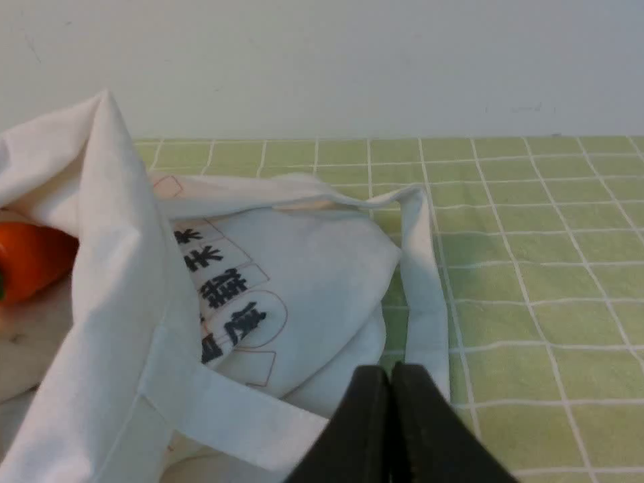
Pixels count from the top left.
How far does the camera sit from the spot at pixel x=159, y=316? 214 mm.
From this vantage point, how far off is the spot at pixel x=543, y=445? 280 mm.
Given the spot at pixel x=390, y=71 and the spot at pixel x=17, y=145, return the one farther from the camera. The spot at pixel x=390, y=71.
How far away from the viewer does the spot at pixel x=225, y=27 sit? 524 mm.
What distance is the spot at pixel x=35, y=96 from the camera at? 585 mm.
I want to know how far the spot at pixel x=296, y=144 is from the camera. 573 mm.
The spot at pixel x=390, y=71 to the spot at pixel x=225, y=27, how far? 144 mm.
